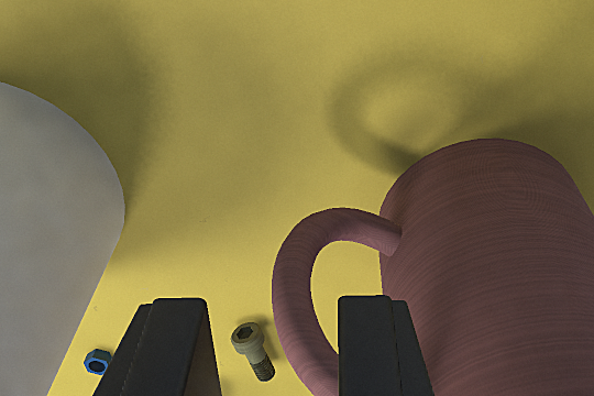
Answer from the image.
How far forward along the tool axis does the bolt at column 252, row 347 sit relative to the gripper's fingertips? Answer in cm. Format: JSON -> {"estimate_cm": 10.1}
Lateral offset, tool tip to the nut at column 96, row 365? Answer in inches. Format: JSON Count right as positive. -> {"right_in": -3.5}
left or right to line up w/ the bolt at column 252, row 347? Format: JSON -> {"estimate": "left"}
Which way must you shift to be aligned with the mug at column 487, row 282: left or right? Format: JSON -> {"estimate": "right"}
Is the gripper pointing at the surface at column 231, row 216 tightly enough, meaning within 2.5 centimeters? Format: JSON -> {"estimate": false}
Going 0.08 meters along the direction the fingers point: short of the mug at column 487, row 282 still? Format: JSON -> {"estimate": false}
